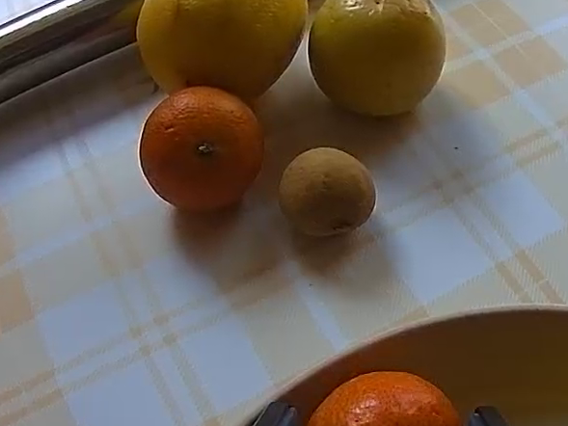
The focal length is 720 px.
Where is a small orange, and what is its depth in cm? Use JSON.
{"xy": [201, 140], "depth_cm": 20.4}
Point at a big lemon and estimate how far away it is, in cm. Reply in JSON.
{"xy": [223, 18], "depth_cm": 21.1}
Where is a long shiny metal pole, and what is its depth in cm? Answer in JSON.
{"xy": [72, 32], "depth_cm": 23.9}
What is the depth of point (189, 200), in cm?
21.1
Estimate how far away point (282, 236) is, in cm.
22.2
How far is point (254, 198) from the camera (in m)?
0.230
